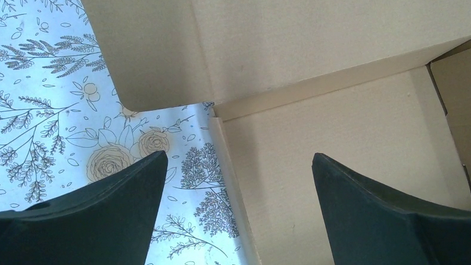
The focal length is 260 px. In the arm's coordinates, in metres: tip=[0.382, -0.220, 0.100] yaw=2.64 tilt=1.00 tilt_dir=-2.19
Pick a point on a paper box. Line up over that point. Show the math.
Paper box: at (305, 53)
Where the gripper would land: (234, 157)
Offset right in the picture: about 0.051 m
Offset up in the picture: about 0.075 m
Picture right, in the arm's axes = (cos(yaw), sin(yaw)) = (cos(2.64), sin(2.64)) = (-0.877, 0.481)
Picture up, in the arm's axes = (-sin(yaw), cos(yaw)) = (-0.481, -0.877)
Move = offset right * picture right + offset up * picture up = 0.051 * (-0.877, 0.481) + 0.075 * (-0.481, -0.877) = (-0.081, -0.041) m
Goal = tip + move = (0.382, -0.220) + (-0.081, -0.041) = (0.301, -0.261) m
Length of the move = sqrt((-0.081)^2 + (-0.041)^2) = 0.091 m
Lined up to begin with (within 0.02 m)? 0.091 >= 0.02, so no
